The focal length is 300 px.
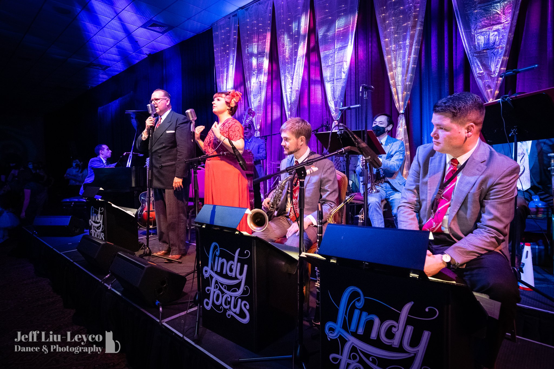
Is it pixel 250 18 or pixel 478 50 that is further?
pixel 250 18

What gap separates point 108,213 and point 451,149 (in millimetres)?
3646

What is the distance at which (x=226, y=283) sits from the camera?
1815 mm

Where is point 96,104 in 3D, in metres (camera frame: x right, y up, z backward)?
(-7.46, 3.30, -12.49)

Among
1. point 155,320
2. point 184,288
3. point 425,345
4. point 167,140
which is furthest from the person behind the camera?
point 167,140

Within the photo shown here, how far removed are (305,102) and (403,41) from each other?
6.58 ft

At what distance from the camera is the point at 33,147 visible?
16.4 metres

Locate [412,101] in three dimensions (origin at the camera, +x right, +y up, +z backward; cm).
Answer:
(210, 128, -469)

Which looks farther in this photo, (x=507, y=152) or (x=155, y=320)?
(x=507, y=152)

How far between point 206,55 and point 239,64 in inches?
45.1

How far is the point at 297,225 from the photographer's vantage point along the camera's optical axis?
2436 millimetres

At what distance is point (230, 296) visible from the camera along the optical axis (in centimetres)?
179

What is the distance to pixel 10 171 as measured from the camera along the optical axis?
8469mm

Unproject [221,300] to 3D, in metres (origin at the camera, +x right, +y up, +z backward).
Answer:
(-0.34, -0.71, -1.85)

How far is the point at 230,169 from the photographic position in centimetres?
336

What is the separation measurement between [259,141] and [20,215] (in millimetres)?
6991

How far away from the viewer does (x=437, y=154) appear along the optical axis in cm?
198

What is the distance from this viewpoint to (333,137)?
11.2 feet

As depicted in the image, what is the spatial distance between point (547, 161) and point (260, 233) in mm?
3394

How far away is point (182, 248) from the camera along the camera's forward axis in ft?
12.4

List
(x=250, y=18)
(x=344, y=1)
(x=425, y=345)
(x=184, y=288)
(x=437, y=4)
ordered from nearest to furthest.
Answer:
(x=425, y=345) < (x=184, y=288) < (x=437, y=4) < (x=344, y=1) < (x=250, y=18)

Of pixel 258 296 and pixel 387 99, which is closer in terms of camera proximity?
pixel 258 296

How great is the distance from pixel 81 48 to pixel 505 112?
1020 cm
